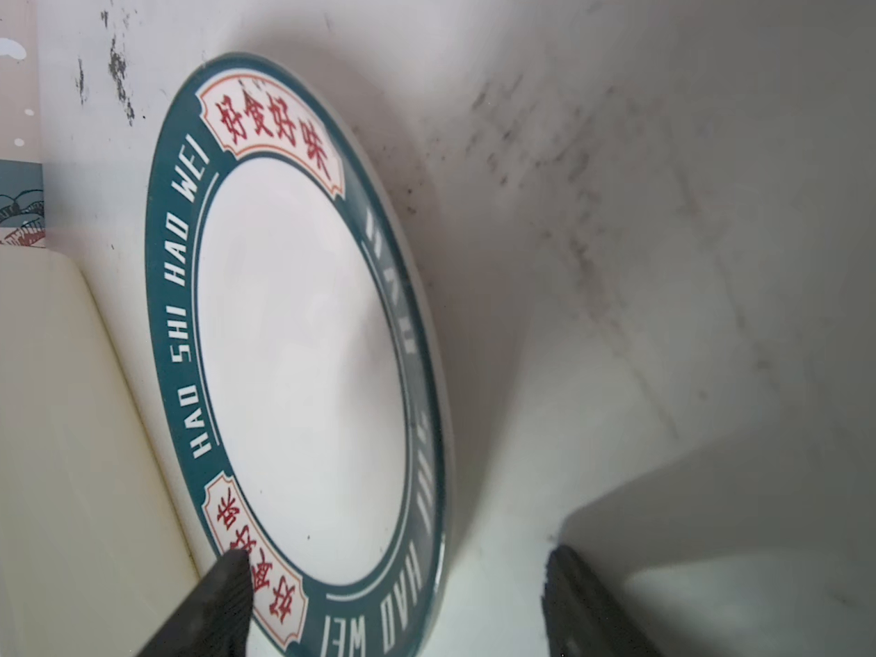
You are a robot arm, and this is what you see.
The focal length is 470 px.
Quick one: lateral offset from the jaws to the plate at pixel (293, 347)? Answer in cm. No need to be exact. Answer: 3 centimeters left
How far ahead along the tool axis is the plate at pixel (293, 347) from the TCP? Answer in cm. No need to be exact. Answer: Approximately 7 centimeters
